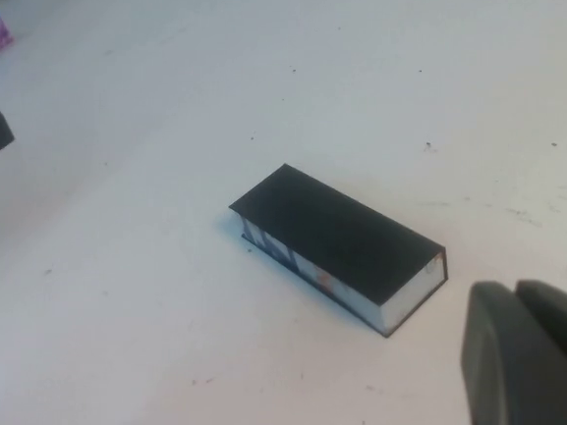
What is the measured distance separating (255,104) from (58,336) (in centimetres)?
32.0

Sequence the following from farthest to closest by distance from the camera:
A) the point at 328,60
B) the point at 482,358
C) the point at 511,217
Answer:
1. the point at 328,60
2. the point at 511,217
3. the point at 482,358

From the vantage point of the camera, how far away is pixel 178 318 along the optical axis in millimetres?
468

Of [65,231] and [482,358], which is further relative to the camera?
[65,231]

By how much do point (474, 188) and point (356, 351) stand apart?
18.6cm

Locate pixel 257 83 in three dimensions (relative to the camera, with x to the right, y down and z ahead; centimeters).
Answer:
(-2.9, -14.9, 69.0)

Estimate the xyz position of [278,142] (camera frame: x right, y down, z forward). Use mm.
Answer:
(-5, -71, 603)

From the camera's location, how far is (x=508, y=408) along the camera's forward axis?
0.064m

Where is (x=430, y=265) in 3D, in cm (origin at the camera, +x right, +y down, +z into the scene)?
(10.0, 3.6, 40.4)

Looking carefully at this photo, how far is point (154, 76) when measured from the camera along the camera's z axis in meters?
0.759

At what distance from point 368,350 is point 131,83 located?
50.6 centimetres

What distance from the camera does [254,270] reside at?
0.480 m

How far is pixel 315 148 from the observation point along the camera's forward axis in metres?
0.584

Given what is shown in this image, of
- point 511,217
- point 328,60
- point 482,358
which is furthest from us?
point 328,60

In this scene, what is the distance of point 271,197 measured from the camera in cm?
48.4

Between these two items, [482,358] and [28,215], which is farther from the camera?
[28,215]

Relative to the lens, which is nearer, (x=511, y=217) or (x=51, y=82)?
(x=511, y=217)

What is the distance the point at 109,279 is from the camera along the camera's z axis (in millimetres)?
517

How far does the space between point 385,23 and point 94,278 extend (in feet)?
1.466

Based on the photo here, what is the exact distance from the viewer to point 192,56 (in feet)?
2.531

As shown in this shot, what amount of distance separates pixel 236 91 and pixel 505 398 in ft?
2.121

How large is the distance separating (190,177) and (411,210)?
0.224m

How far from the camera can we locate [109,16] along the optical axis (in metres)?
0.923
